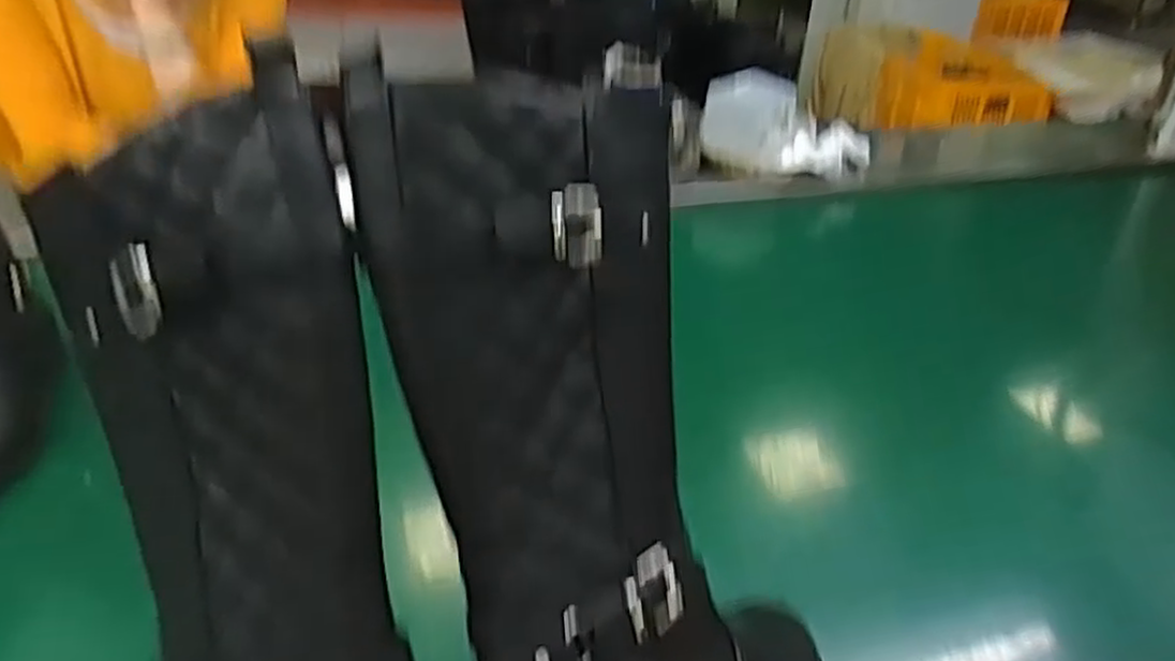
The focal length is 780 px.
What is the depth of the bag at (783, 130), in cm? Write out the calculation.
Edge pixels: (702, 109), (870, 151)
Real size: about 28.3 cm
Apparent size = sqrt((870 - 702)^2 + (151 - 109)^2) = 173 px
Distance from the camera = focal length * real size / apparent size = 780 * 28.3 / 173 = 127.6 cm
